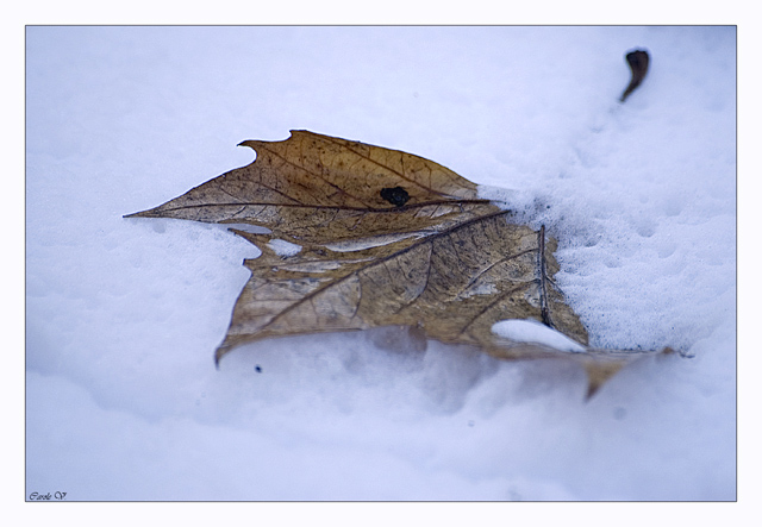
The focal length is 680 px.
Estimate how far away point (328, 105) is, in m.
0.215
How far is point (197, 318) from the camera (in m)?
0.162
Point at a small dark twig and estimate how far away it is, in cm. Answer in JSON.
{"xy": [636, 69], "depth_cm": 22.2}
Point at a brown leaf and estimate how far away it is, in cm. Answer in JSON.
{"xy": [383, 252], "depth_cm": 16.4}
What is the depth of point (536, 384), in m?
0.154
